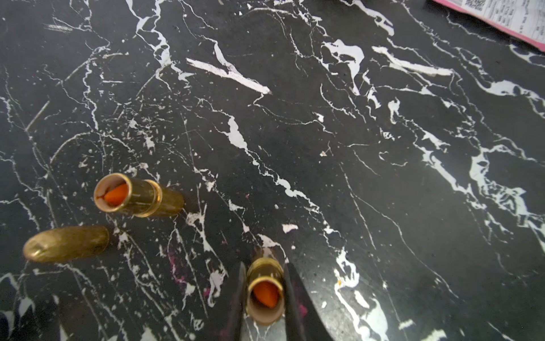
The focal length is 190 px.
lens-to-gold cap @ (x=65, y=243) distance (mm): 107
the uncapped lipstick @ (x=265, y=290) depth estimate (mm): 82
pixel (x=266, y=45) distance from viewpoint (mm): 174
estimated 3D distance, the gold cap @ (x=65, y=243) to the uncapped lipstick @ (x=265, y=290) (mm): 116
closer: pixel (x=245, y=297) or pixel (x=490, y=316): pixel (x=245, y=297)
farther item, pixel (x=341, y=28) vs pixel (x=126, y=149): pixel (x=341, y=28)
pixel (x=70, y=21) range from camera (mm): 176
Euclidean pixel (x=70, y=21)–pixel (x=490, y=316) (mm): 399
